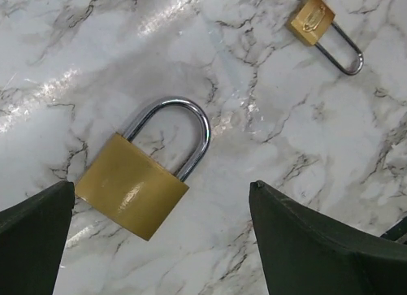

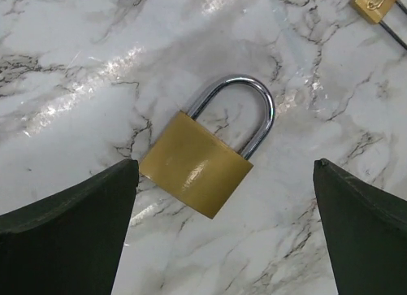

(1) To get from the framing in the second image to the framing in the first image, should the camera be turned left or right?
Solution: Right
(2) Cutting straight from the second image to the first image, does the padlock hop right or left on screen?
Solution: Left
